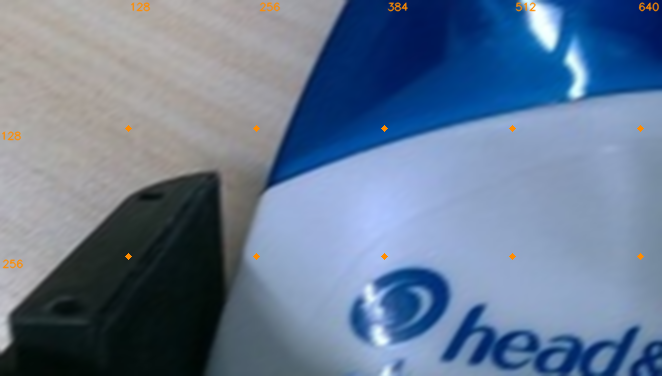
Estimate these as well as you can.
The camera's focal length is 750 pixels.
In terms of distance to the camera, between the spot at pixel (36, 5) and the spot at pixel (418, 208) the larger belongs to the spot at pixel (36, 5).
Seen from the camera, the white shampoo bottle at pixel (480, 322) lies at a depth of sixty-three millimetres.
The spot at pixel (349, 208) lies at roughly sixty-eight millimetres from the camera.
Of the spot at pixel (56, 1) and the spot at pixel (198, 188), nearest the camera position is the spot at pixel (198, 188).
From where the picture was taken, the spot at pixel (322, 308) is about sixty-seven millimetres away.
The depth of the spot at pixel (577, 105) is sixty-five millimetres.
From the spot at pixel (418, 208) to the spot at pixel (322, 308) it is twelve millimetres.
